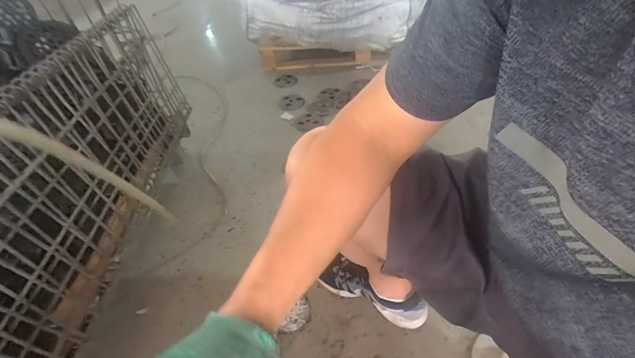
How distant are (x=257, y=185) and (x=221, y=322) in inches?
33.00

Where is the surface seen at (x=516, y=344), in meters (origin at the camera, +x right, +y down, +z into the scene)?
(0.233, 0.194, 0.358)

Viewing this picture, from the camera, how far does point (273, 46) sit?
1.530m

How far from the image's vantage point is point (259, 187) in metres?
1.042

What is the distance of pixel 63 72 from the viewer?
59.0cm

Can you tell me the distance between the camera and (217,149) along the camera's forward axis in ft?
4.052

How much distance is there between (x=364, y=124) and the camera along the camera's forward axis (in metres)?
0.321

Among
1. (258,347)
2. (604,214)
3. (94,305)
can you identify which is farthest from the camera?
(94,305)

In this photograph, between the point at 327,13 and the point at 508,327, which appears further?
the point at 327,13

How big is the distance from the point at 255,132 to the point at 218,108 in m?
0.270

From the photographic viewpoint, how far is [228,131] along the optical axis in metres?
1.303

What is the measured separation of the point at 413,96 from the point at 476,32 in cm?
6.7

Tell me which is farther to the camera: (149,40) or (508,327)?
(149,40)

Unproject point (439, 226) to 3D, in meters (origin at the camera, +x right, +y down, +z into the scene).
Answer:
(0.157, 0.060, 0.391)

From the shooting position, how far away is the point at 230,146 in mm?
1233

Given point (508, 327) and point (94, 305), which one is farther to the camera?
point (94, 305)

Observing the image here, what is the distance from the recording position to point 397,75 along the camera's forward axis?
28.3cm

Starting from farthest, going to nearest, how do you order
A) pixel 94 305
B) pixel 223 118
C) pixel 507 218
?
pixel 223 118, pixel 94 305, pixel 507 218

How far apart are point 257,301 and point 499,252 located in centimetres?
23.6

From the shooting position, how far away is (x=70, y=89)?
0.604 m

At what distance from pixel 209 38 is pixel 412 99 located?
2614 millimetres

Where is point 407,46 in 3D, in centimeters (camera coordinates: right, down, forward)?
(8.2, -12.1, 27.7)

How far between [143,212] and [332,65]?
1178 mm
